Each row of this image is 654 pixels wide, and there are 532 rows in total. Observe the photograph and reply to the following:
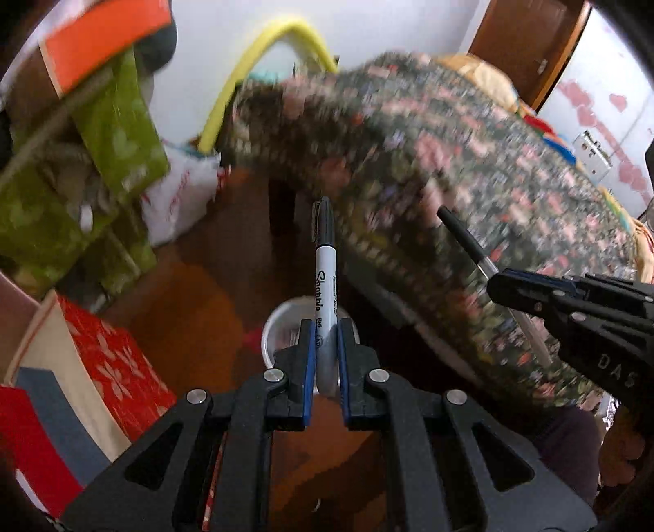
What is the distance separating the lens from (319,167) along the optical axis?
1.163 feet

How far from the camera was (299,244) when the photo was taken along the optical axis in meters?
0.750

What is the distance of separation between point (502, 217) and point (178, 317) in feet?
2.432

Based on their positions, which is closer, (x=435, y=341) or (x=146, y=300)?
(x=435, y=341)

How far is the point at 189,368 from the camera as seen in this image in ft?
1.728

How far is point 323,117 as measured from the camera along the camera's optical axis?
31.6 cm

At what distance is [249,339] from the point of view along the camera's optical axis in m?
0.596

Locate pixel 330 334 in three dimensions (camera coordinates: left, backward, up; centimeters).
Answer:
(-0.1, -10.9, -3.1)

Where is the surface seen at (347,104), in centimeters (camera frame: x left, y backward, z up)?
(-2.8, -30.1, 22.4)

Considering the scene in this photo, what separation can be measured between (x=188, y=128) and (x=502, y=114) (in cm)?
104.9

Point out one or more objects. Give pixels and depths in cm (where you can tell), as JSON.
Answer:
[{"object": "red patterned box", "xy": [114, 368]}, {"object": "white cup-like container", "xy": [282, 323], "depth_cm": 49.8}, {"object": "floral quilt", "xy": [469, 196], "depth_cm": 28.7}, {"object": "orange box", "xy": [102, 37]}, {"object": "Sharpie marker", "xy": [324, 262], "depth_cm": 12.4}]

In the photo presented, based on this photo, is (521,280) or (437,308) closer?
(521,280)

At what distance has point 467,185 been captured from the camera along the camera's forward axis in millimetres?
291

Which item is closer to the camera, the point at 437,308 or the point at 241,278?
the point at 437,308

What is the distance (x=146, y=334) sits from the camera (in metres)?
0.536

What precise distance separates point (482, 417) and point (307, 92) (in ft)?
1.346

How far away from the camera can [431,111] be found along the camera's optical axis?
0.368 metres

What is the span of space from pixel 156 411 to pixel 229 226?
57.1 centimetres
